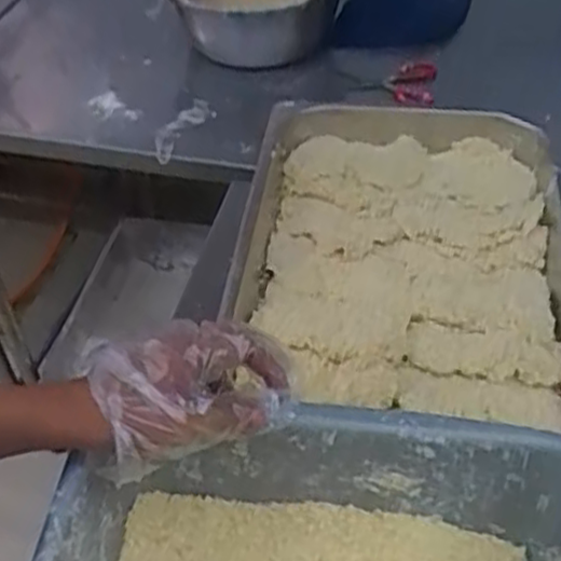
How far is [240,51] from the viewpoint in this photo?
3.600 feet

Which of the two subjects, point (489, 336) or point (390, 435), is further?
point (489, 336)

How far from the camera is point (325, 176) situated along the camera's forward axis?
902 millimetres

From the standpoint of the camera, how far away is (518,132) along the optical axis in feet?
2.967

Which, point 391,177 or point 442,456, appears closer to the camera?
point 442,456

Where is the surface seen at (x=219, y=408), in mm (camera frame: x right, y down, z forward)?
(-38, 80, 485)

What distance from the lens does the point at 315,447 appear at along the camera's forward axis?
0.522 m

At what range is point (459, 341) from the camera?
70.7cm

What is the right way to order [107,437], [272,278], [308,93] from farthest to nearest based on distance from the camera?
[308,93] → [272,278] → [107,437]

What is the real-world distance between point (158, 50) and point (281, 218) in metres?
0.446

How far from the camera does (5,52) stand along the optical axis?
1.339 metres

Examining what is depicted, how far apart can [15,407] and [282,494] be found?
20.6cm

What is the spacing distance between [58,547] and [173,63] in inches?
32.82

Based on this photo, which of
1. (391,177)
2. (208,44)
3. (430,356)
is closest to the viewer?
(430,356)

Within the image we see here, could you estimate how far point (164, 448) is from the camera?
0.461 m

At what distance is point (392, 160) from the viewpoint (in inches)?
36.65

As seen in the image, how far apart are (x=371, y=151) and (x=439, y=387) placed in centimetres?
36.2

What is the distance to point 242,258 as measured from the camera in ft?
2.527

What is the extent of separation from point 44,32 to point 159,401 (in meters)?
0.994

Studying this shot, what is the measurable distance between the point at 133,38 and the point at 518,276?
707mm

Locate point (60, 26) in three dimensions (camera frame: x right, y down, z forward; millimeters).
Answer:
(-357, -413, 1257)

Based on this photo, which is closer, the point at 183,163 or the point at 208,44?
the point at 183,163

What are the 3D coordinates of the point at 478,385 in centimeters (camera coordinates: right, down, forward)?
(16.7, 8.9, 66.7)
